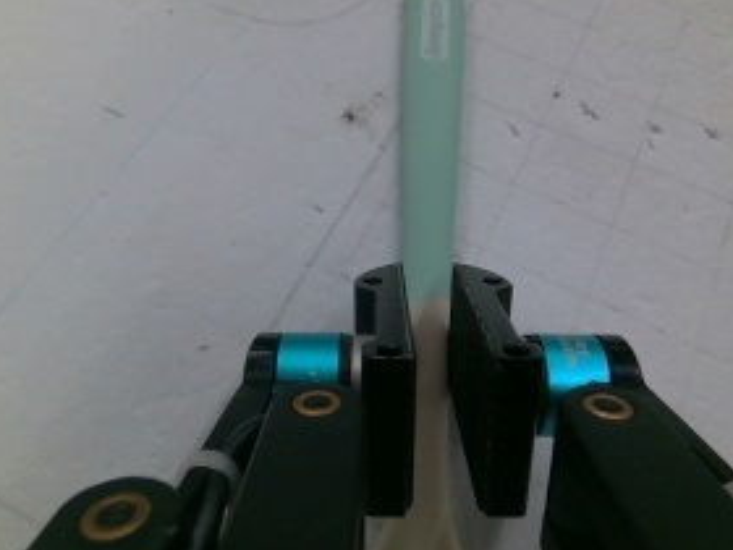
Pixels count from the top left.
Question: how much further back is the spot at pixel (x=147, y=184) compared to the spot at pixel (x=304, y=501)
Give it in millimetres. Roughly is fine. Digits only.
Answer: 76

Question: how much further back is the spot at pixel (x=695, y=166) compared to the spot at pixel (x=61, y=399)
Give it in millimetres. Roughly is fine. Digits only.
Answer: 29

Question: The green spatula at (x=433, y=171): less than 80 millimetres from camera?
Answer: No

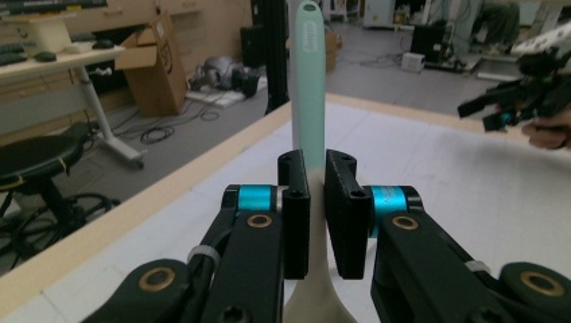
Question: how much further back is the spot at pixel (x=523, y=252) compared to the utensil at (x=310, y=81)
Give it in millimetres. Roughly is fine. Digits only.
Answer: 205

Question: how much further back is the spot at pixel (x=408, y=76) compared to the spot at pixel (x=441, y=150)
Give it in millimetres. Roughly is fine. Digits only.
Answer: 2411

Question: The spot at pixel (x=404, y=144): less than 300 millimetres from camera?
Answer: No

